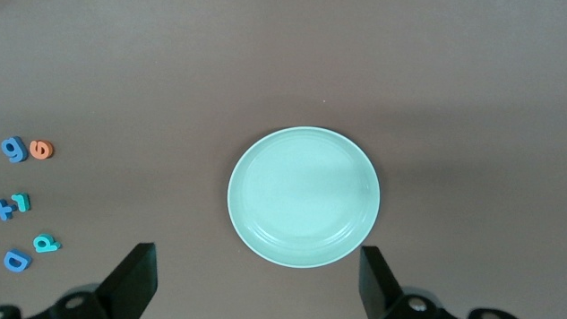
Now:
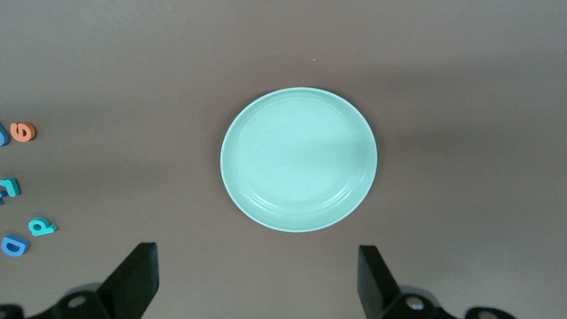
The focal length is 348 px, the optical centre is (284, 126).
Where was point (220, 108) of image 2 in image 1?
[232, 141]
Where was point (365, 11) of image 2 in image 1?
[375, 59]
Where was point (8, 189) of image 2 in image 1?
[19, 204]
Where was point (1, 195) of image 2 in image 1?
[11, 210]
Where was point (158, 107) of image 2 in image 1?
[173, 135]
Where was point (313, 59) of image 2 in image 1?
[324, 101]
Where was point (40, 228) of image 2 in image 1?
[45, 244]
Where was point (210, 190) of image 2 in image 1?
[215, 219]
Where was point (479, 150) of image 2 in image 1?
[479, 198]
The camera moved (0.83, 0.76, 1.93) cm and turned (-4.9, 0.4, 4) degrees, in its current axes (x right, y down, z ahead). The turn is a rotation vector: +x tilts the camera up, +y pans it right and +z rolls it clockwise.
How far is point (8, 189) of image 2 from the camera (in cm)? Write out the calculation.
In image 1: (19, 204)
Lens distortion: small
Without the rotation = (19, 204) rotated by (4.9, -0.4, -4) degrees = (25, 192)
Shift in x = 25 - 8 = 17 px
Pixels from centre = 25 - 284 = -259 px
Depth = (focal length * move right - pixels from centre * move ahead) / shift = (348 * 0.83 - (-259) * 1.93) / 17 = (288.84 - (-499.87)) / 17 = 788.71 / 17 = 46.4 cm
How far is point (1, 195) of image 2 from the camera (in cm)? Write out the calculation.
In image 1: (11, 210)
Lens distortion: small
Without the rotation = (11, 210) rotated by (4.9, -0.4, -4) degrees = (18, 198)
Shift in x = 18 - 1 = 17 px
Pixels from centre = 18 - 284 = -266 px
Depth = (focal length * move right - pixels from centre * move ahead) / shift = (348 * 0.83 - (-266) * 1.93) / 17 = (288.84 - (-513.38)) / 17 = 802.22 / 17 = 47.2 cm
